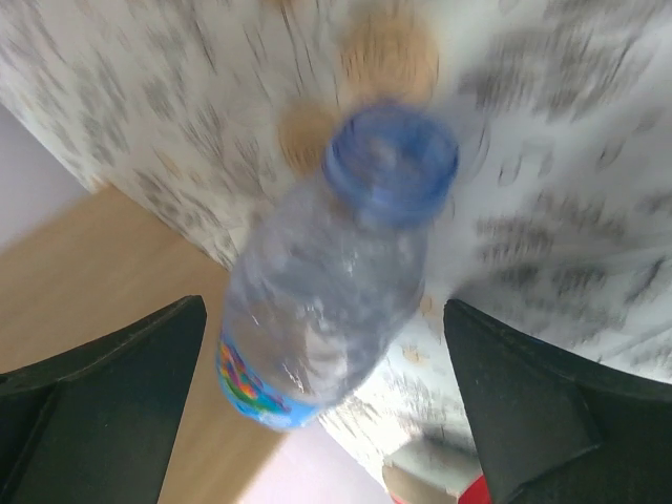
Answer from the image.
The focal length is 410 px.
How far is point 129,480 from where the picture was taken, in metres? 0.095m.
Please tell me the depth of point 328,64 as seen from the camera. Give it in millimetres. 113mm.
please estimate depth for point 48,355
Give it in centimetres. 21.3cm.
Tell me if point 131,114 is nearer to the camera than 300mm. Yes.
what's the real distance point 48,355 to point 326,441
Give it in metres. 0.292m.
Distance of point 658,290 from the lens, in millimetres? 99mm.
